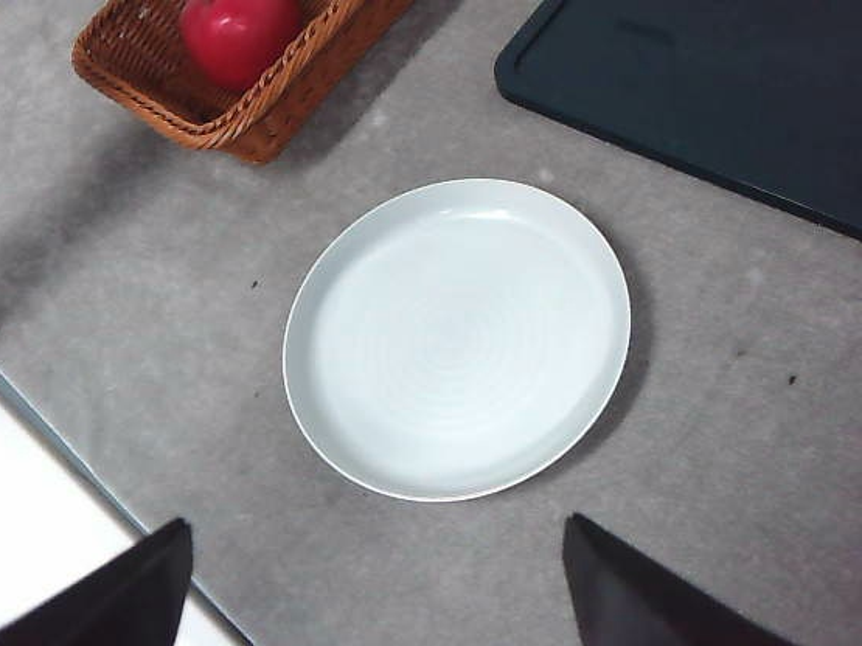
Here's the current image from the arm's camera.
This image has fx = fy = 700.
Prompt: Determine whether the white plate located at 460,325 is narrower than 38cm.
Response: Yes.

Prompt: Depth to the brown wicker basket located at 128,53, please. I need it in centimeters. Tell me briefly.
Response: The depth is 52.3cm.

Prompt: Could you check which is nearer to the camera, the red tomato located at 235,38 or the white plate located at 460,325? Tell me briefly.
Response: The white plate is nearer.

Prompt: Between the white plate located at 460,325 and the brown wicker basket located at 128,53, what's the distance? I need it in centimeters. Tell me briefly.
Response: That's roughly 34.3cm.

